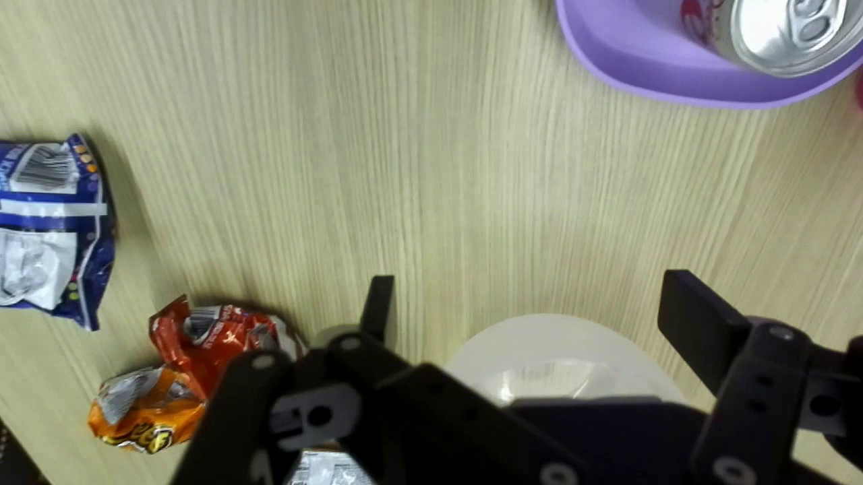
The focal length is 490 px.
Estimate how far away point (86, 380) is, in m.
0.442
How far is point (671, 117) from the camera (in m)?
0.312
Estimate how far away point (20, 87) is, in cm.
30.1
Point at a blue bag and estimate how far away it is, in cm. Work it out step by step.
Pixel: (55, 209)
Edges: (56, 143), (56, 315)
Size in pixels = 315 − 143 = 172 px
Physical size ≈ 11.0 cm
Distance from the camera = focal length × physical size / size in pixels = 490 × 11.0 / 172 = 31.3 cm
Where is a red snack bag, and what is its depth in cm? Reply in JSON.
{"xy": [199, 335], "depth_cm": 36.8}
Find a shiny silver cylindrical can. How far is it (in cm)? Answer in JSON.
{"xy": [783, 38], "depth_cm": 18.6}
